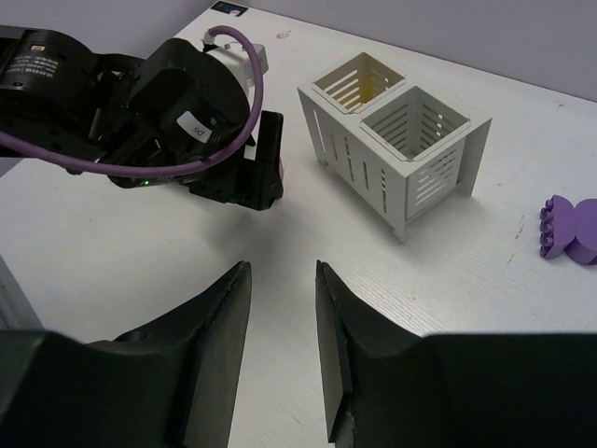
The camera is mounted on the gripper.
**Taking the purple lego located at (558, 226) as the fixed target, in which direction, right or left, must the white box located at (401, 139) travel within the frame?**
right

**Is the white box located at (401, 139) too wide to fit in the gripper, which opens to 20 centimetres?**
no

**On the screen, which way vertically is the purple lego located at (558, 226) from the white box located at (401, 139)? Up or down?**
down

